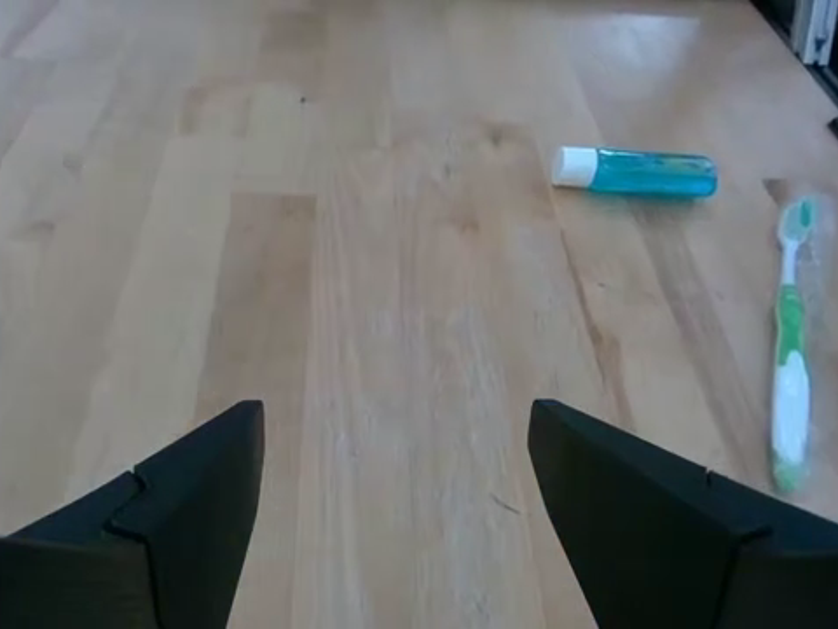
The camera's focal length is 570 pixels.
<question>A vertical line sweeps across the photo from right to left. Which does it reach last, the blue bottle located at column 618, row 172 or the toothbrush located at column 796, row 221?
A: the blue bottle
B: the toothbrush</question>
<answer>A</answer>
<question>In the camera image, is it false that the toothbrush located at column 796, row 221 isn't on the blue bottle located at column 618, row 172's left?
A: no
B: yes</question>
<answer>A</answer>
